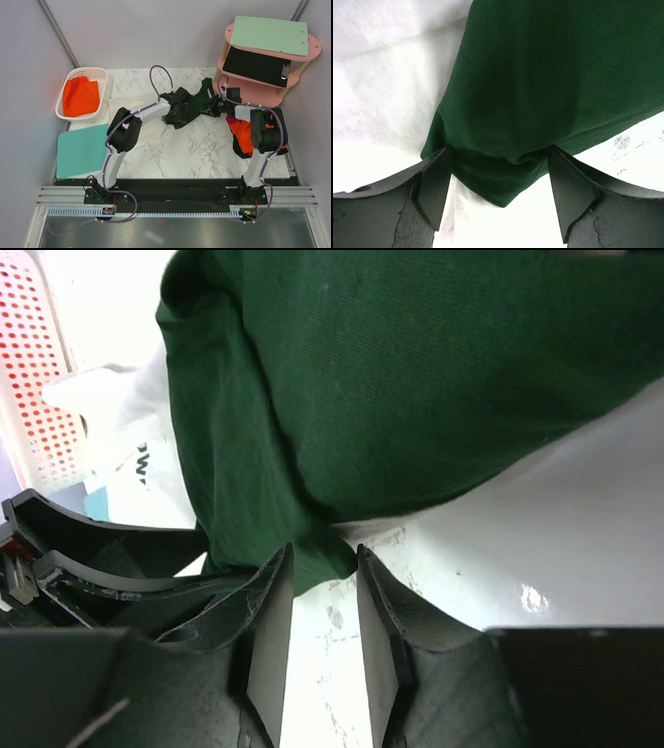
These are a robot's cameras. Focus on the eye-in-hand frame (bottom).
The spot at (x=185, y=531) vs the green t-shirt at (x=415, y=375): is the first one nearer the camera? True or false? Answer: false
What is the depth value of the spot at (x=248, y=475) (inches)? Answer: approx. 7.0 in
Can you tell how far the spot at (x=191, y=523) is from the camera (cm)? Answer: approx. 34.7 cm
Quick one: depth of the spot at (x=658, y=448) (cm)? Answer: approx. 9.5 cm
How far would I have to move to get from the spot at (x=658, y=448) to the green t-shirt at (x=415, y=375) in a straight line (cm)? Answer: approx. 6.1 cm
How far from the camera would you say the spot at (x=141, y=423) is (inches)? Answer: approx. 14.8 in
